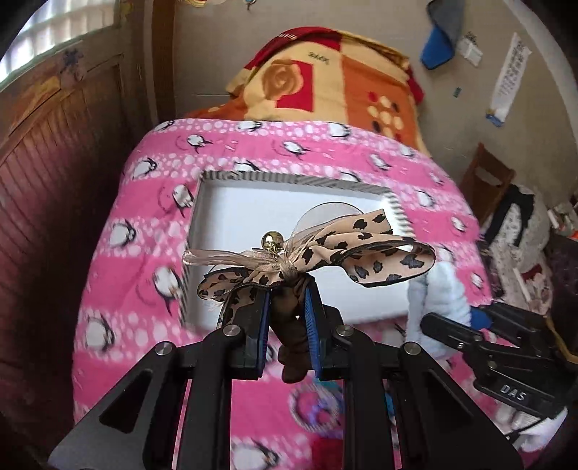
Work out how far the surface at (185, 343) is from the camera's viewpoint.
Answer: 210 millimetres
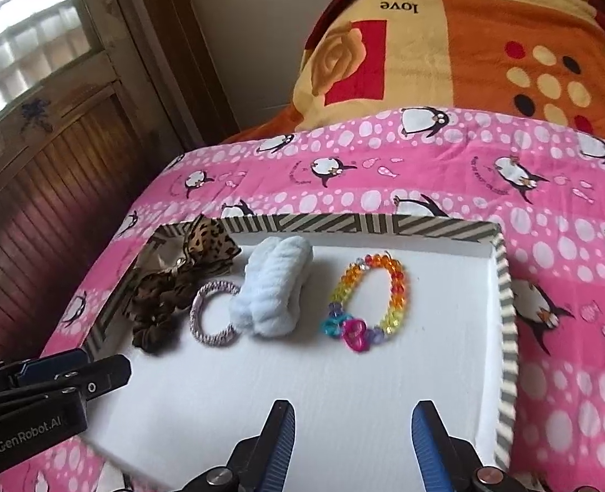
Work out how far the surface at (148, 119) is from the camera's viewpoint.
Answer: 621 millimetres
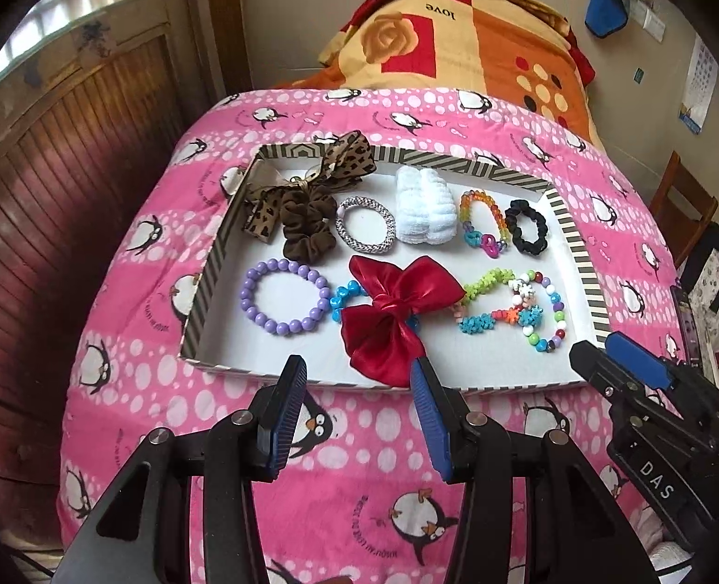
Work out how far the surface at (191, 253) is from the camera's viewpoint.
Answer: 229 millimetres
